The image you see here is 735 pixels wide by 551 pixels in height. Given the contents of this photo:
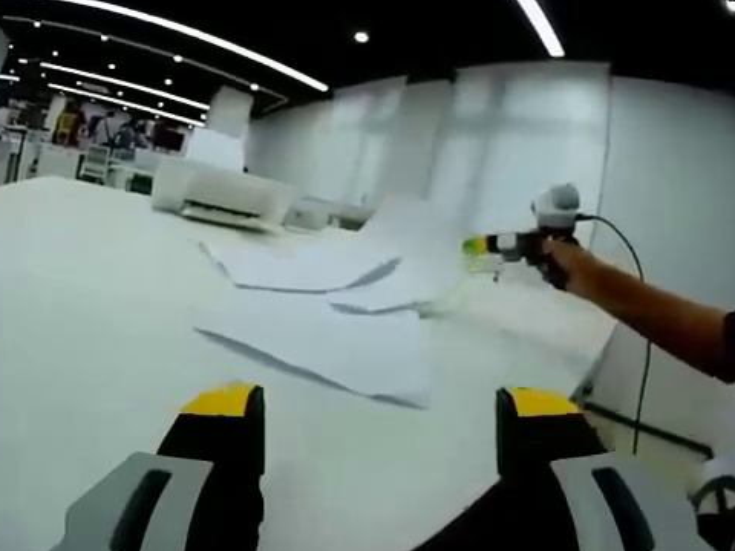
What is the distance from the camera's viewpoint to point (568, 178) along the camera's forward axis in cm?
205.4

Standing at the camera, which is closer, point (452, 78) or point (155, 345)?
point (155, 345)

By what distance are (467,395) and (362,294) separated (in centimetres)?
26.1

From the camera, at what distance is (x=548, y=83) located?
84.58 inches

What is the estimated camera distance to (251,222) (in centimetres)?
82.5

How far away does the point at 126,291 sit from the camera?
23.1 cm

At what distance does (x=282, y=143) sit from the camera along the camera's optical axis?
5.501 m

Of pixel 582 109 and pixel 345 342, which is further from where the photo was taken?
pixel 582 109

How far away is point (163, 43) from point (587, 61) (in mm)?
5655

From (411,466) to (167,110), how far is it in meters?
7.102

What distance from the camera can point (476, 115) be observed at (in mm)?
2697

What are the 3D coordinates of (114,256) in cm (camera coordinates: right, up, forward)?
(-29.5, 1.3, 29.0)

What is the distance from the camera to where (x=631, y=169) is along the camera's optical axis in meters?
1.678

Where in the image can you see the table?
(40, 332)

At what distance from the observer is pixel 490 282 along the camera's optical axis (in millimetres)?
1240

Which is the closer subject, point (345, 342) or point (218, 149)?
point (345, 342)

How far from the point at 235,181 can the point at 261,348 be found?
0.701 metres

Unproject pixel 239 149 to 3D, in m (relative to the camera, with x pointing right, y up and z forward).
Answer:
(-0.479, 0.458, 1.065)
